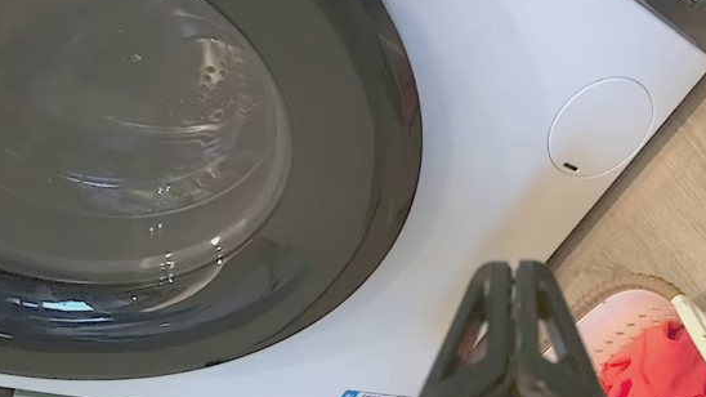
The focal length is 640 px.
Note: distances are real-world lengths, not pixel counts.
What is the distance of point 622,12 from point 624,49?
0.037m

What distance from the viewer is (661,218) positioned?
0.599 m

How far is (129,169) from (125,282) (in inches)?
4.57

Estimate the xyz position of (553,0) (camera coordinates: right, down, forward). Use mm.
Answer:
(161, -164, 499)

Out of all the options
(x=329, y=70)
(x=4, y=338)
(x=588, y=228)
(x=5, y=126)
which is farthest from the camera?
(x=588, y=228)

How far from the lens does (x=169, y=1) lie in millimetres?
482

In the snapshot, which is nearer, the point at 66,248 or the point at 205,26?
the point at 205,26

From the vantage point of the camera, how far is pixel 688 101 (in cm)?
60.7

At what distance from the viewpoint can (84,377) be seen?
0.643m

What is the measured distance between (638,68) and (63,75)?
18.53 inches

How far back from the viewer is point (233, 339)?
64.7 cm

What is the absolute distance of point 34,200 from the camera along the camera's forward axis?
1.937 ft

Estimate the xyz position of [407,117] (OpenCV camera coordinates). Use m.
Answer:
(0.042, -0.063, 0.502)

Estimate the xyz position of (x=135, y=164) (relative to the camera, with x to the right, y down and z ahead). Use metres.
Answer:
(-0.175, -0.029, 0.579)

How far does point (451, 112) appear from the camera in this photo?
548 mm

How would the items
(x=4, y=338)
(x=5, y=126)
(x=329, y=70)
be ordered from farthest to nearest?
1. (x=4, y=338)
2. (x=5, y=126)
3. (x=329, y=70)

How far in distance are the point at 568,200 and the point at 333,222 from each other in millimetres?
246

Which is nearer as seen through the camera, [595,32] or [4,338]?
[595,32]

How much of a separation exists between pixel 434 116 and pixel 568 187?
0.587ft

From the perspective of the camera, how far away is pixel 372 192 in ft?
1.804

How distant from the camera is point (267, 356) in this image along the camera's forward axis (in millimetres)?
713

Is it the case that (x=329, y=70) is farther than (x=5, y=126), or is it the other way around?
(x=5, y=126)

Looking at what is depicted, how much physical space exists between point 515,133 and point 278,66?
22.1 centimetres
